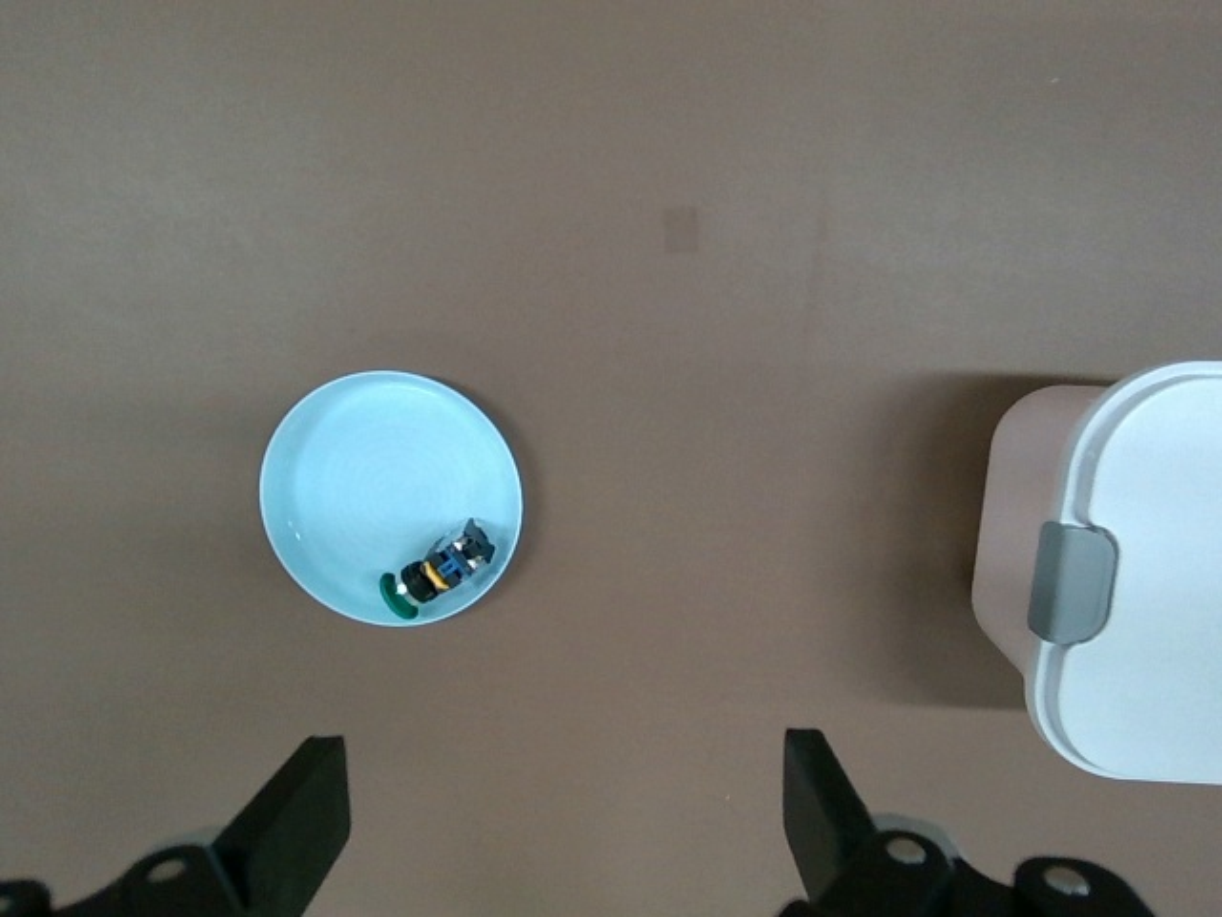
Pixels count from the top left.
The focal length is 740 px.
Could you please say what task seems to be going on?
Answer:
Possibly moving a small part between containers
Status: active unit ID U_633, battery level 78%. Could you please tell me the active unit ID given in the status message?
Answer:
U_633
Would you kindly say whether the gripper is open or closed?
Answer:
Open
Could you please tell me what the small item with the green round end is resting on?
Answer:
A light blue plate
What's the minimum gripper opening that fits around the blue plate at column 354, row 469? Tell me briefly.
Answer:
roughly 0.188 m
